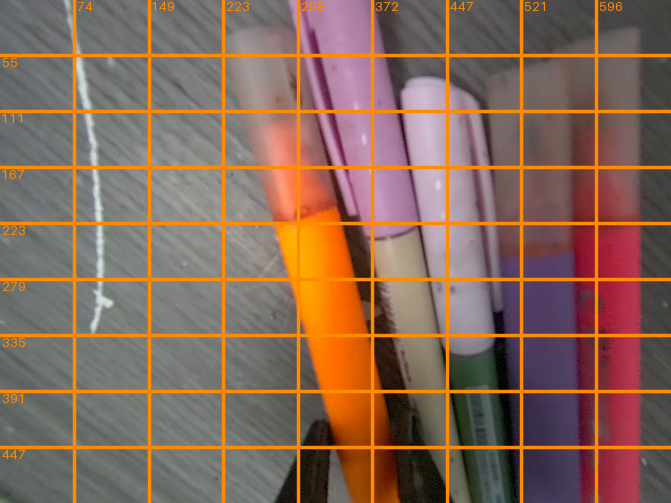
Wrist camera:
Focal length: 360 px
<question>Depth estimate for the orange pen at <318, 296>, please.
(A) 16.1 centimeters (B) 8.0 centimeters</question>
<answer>B</answer>
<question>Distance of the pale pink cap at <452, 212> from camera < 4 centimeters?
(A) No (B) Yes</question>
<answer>A</answer>
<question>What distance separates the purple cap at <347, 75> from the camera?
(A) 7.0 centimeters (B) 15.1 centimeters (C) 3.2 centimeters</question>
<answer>A</answer>
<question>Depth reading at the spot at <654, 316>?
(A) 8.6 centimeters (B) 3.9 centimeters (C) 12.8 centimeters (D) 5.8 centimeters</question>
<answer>A</answer>
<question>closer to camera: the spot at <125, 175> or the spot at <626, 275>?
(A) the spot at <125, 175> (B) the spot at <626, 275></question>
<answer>B</answer>
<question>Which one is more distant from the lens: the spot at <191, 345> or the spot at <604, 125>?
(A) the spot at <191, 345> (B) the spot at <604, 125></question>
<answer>A</answer>
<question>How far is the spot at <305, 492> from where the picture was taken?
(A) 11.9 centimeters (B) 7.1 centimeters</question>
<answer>B</answer>
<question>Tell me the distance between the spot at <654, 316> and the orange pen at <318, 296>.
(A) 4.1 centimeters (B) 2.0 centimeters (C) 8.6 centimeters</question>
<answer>C</answer>
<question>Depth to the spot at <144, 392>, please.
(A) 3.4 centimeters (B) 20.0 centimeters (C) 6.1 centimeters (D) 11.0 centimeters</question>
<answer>D</answer>
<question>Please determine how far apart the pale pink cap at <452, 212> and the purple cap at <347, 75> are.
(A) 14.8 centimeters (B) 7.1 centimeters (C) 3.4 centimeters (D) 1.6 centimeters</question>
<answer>C</answer>
